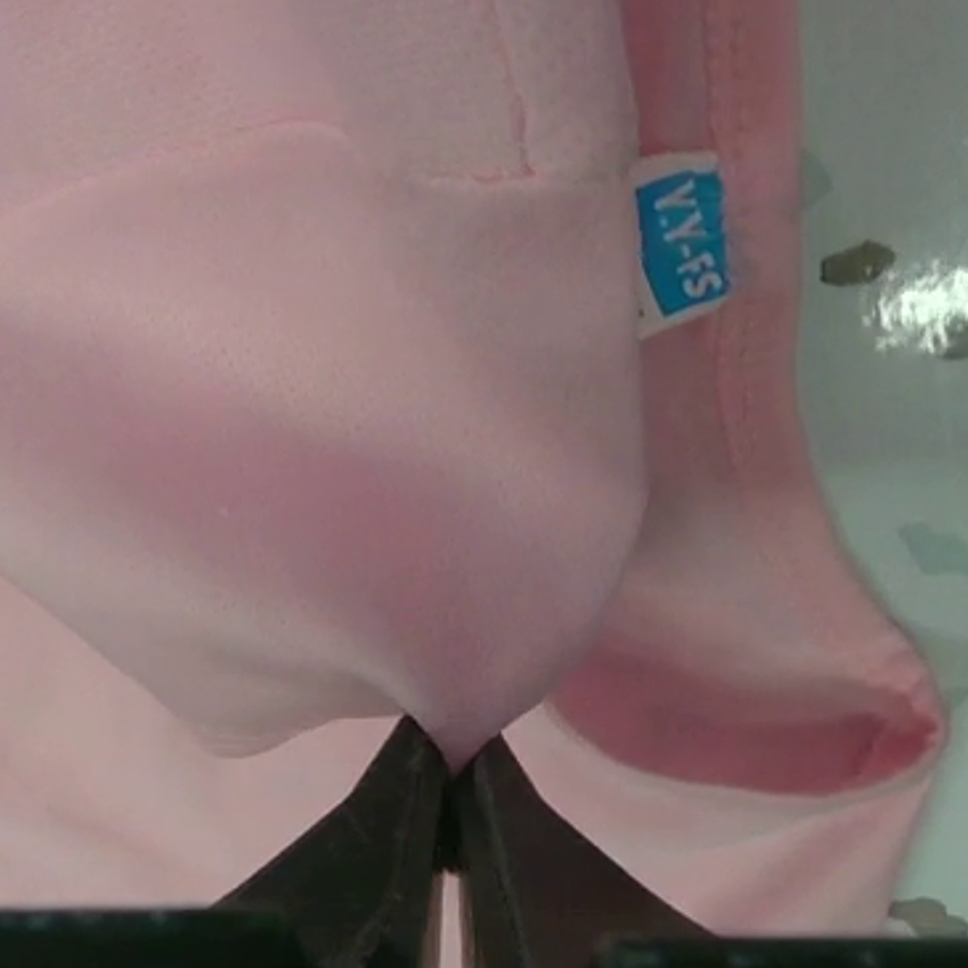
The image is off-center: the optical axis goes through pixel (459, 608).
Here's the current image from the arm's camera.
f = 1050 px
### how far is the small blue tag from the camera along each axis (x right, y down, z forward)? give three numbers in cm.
(3.3, -6.0, 15.1)

